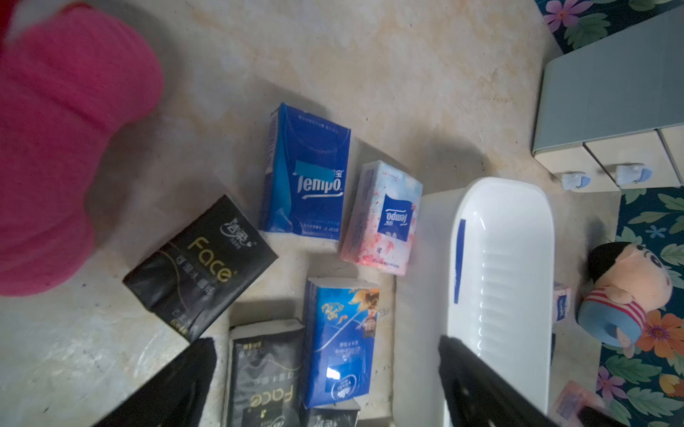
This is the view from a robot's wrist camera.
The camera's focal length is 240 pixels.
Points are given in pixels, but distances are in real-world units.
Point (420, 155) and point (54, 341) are 27.9 centimeters apart.
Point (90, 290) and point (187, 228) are 5.7 centimeters apart.
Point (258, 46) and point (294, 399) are 21.9 centimeters apart.
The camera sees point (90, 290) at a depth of 12.3 centimeters.
